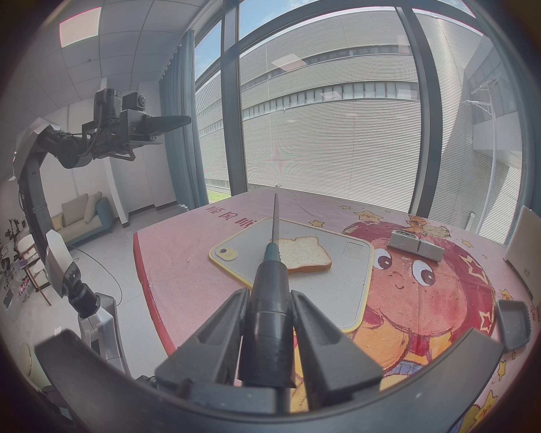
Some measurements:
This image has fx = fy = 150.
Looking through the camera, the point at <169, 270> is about 8 inches away.
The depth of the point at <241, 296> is 3 inches.
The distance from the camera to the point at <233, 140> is 49 inches.
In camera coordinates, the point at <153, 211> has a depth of 105 inches.
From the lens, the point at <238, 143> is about 50 inches away.
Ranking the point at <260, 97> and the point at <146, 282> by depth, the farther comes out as the point at <260, 97>.
